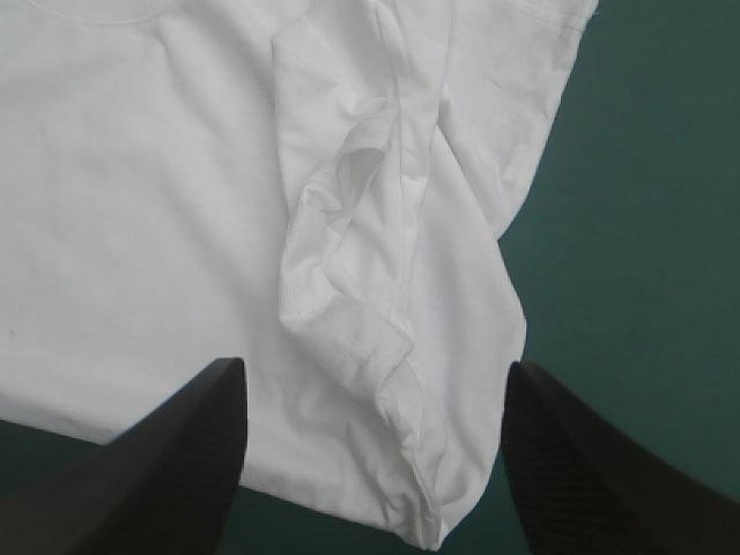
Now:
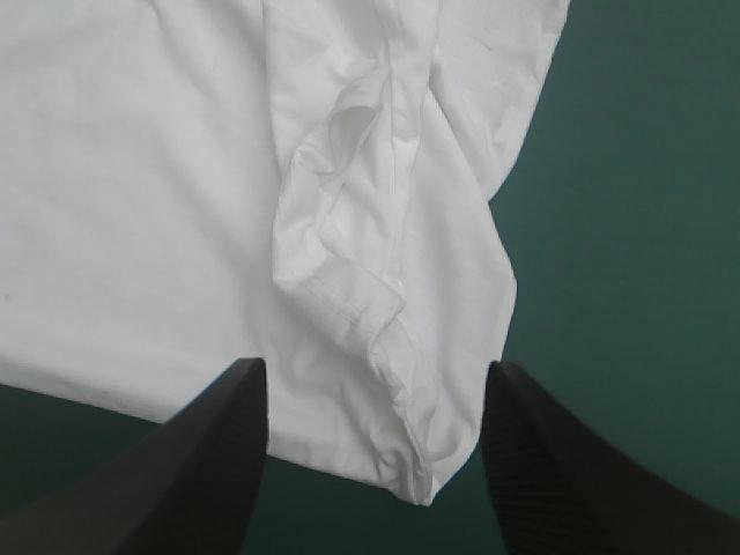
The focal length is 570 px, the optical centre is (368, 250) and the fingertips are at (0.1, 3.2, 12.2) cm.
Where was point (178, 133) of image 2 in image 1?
[186, 169]
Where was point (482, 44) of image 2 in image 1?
[491, 81]
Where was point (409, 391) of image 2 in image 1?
[418, 435]
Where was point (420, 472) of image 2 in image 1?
[428, 518]
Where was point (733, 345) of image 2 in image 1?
out of view
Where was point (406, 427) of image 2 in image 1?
[414, 472]
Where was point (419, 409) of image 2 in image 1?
[427, 454]
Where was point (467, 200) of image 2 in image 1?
[476, 238]
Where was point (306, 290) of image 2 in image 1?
[313, 331]
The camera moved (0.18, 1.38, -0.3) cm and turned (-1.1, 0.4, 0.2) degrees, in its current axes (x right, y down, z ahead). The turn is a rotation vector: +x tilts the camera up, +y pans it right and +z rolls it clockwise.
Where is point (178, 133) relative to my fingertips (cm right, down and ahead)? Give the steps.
Same point in image 1: (186, 169)
Lens distortion: small
Without the rotation = (186, 169) rotated by (1.1, -0.4, -0.2) degrees = (181, 158)
Disparity in y = 158 - 133 = 25 px
Pixels from centre = 158 - 250 = -92 px
Depth = (focal length · move down - pixels from centre · move ahead) / disparity = (570 · 1.38 - (-92) · (-0.3)) / 25 = (786.6 - 27.6) / 25 = 759 / 25 = 30.4 cm
Right of the camera = (x - centre x) · depth / focal length = (178 - 368) · 30.4 / 570 = -10.1 cm
Down from the camera = (y - centre y) · depth / focal length = (133 - 250) · 30.4 / 570 = -6.2 cm
Offset = (right, down, depth) - fingertips = (-10.1, -6.2, 30.4) - (0.1, 3.2, 12.2) = (-10.2, -9.4, 18.2) cm
Is that point where the fingertips would close? no
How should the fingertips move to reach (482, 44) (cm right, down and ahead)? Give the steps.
Same point in image 1: (491, 81)
Lens distortion: small
Without the rotation = (491, 81) rotated by (1.1, -0.4, -0.2) degrees = (487, 69)
Disparity in y = 69 - 44 = 25 px
Pixels from centre = 69 - 250 = -181 px
Depth = (focal length · move down - pixels from centre · move ahead) / disparity = (570 · 1.38 - (-181) · (-0.3)) / 25 = (786.6 - 54.3) / 25 = 732.3 / 25 = 29.3 cm
Right of the camera = (x - centre x) · depth / focal length = (482 - 368) · 29.3 / 570 = 5.9 cm
Down from the camera = (y - centre y) · depth / focal length = (44 - 250) · 29.3 / 570 = -10.6 cm
Offset = (right, down, depth) - fingertips = (5.9, -10.6, 29.3) - (0.1, 3.2, 12.2) = (5.8, -13.8, 17.1) cm
Is that point where the fingertips would close? no
